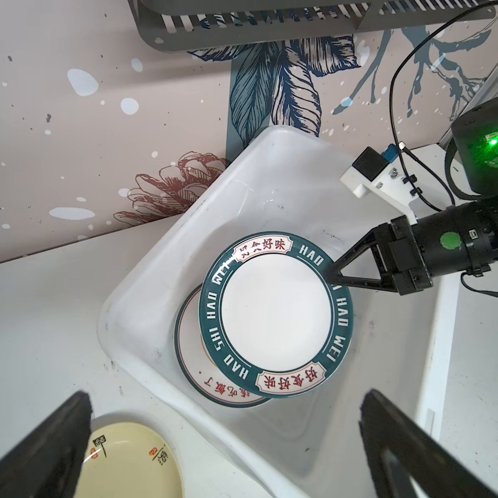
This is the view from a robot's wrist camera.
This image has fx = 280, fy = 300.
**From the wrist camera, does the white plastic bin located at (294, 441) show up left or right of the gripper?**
Going by the photo, right.

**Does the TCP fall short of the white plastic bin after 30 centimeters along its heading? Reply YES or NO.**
NO

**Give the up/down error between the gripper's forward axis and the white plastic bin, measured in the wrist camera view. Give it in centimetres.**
Around 28.0 centimeters down, I think.

